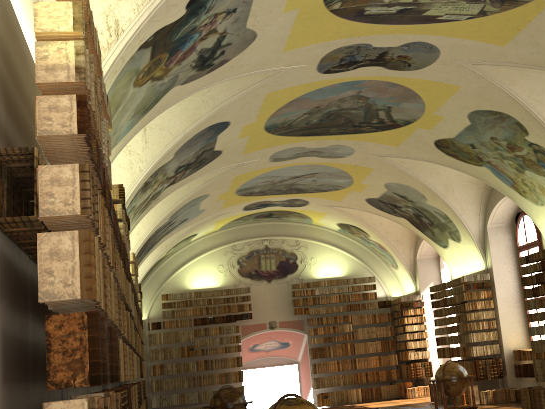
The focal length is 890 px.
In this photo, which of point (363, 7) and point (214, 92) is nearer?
point (363, 7)

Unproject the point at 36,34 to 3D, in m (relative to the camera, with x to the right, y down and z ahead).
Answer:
(-1.66, -1.21, 6.41)

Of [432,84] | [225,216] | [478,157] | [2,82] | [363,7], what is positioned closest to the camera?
[2,82]

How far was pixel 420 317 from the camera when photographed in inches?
1350

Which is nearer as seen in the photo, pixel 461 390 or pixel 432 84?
pixel 432 84

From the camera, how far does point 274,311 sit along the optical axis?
35.8 metres

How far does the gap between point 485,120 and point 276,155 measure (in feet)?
21.7

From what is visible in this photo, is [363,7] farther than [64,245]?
Yes

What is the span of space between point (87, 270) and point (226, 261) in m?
29.9

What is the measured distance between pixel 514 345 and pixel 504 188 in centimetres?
596

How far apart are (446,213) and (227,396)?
9.49m

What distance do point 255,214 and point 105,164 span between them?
25.6 meters

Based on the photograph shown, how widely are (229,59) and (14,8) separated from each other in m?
7.04

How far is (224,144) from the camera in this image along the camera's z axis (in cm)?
2105

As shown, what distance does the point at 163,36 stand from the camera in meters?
11.4

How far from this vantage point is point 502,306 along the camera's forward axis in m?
26.7

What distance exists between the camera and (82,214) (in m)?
6.16

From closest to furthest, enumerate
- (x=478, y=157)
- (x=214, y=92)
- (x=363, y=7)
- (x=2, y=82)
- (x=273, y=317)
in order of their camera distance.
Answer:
(x=2, y=82), (x=363, y=7), (x=214, y=92), (x=478, y=157), (x=273, y=317)

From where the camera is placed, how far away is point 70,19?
640cm

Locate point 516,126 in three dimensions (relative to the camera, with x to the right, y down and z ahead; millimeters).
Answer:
(5533, -1762, 19677)

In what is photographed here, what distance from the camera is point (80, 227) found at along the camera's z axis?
6.70m

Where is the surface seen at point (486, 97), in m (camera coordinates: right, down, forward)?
(4.64, -2.32, 18.86)

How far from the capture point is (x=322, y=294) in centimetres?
3539
